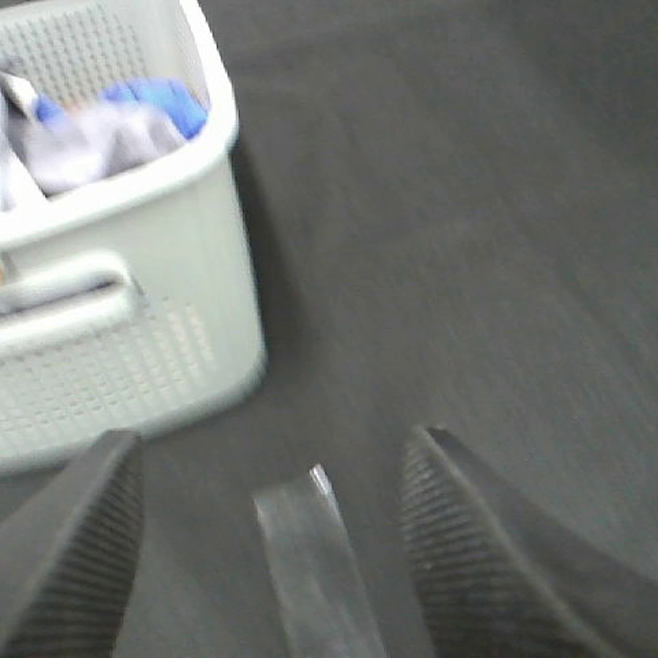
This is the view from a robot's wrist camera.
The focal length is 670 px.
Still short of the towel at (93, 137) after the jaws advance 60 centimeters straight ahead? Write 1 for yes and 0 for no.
0
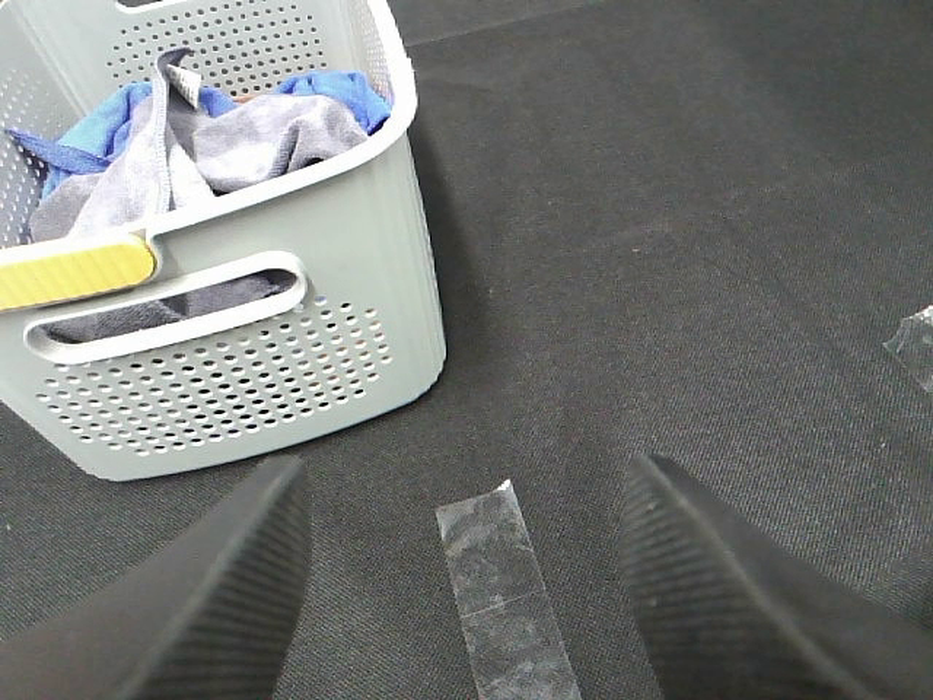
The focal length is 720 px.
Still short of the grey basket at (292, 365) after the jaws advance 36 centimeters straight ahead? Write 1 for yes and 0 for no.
0
